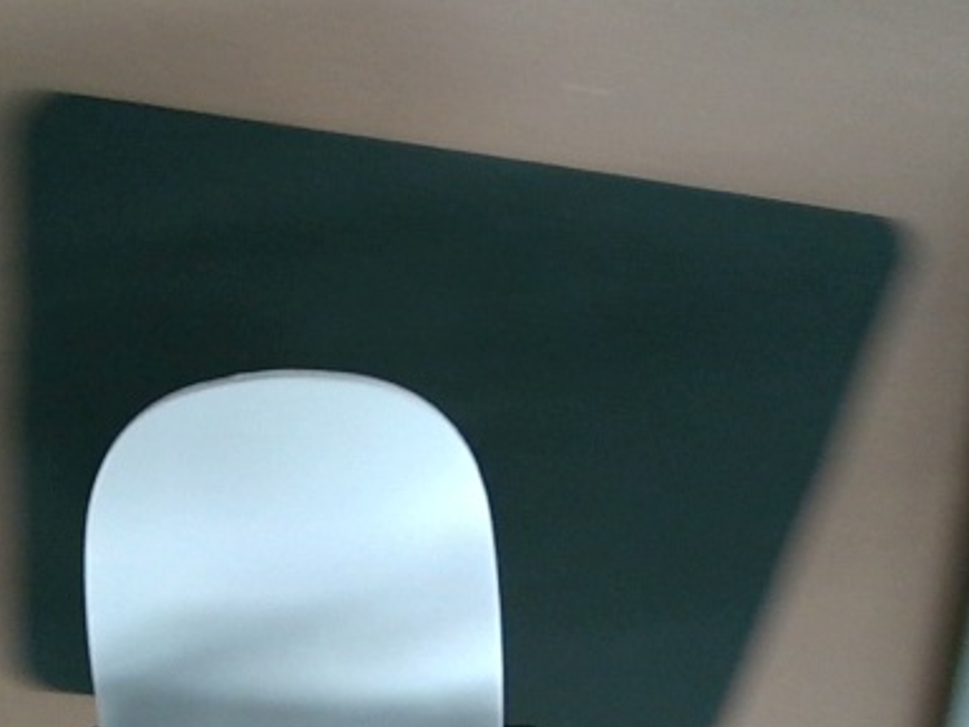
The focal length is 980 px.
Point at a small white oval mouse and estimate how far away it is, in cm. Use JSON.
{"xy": [298, 617], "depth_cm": 13.6}
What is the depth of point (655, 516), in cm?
25.4
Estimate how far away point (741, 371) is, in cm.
23.8
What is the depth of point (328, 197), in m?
0.216
